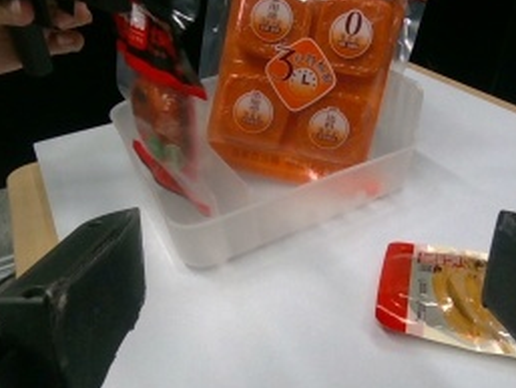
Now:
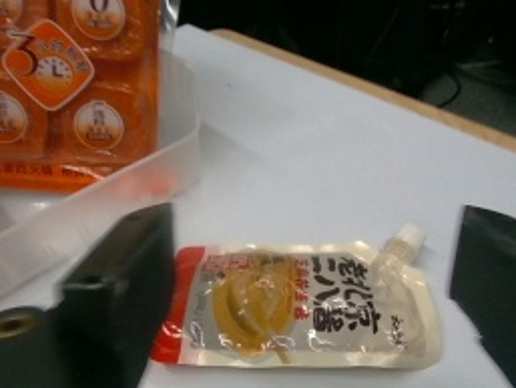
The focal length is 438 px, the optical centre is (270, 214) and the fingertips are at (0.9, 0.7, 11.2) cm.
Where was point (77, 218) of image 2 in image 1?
[307, 203]
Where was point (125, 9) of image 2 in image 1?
[373, 33]
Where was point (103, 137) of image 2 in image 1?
[329, 139]
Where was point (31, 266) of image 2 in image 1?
[268, 234]
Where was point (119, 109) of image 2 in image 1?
[348, 117]
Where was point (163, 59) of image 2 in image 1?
[392, 79]
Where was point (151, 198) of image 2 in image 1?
[364, 197]
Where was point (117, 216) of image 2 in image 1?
[337, 207]
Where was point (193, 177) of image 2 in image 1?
[397, 186]
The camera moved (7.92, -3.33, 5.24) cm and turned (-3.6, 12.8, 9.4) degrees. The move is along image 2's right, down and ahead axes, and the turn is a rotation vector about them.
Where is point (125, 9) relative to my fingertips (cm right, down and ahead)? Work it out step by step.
In image 1: (373, 33)
Lens distortion: small
Corrected for the turn = (373, 33) rotated by (3.6, -12.8, -9.4) degrees = (242, -3)
Shift in x = 242 − 125 = 117 px
Pixels from centre = 242 − 270 = -28 px
Depth = (focal length × move right − pixels from centre × move ahead) / shift = (438 × 7.92 − (-28) × 5.24) / 117 = (3468.96 − (-146.72)) / 117 = 3615.68 / 117 = 30.9 cm
Right of the camera ≈ -10.3 cm
Down from the camera ≈ -14.6 cm
Offset = (right, down, depth) − fingertips = (-10.3, -14.6, 30.9) − (0.9, 0.7, 11.2) = (-11.2, -15.3, 19.7) cm
Between the fingers? no
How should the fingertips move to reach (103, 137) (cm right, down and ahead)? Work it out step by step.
In image 1: (329, 139)
Lens distortion: small
Corrected for the turn = (329, 139) rotated by (3.6, -12.8, -9.4) degrees = (216, 110)
Shift in x = 216 − 103 = 113 px
Pixels from centre = 216 − 270 = -54 px
Depth = (focal length × move right − pixels from centre × move ahead) / shift = (438 × 7.92 − (-54) × 5.24) / 113 = (3468.96 − (-282.96)) / 113 = 3751.92 / 113 = 33.2 cm
Right of the camera = (x − centre x) × depth / focal length = (103 − 270) × 33.2 / 438 = -12.7 cm
Down from the camera = (y − centre y) × depth / focal length = (137 − 214) × 33.2 / 438 = -5.8 cm
Offset = (right, down, depth) − fingertips = (-12.7, -5.8, 33.2) − (0.9, 0.7, 11.2) = (-13.6, -6.5, 22.0) cm
Between the fingers? no
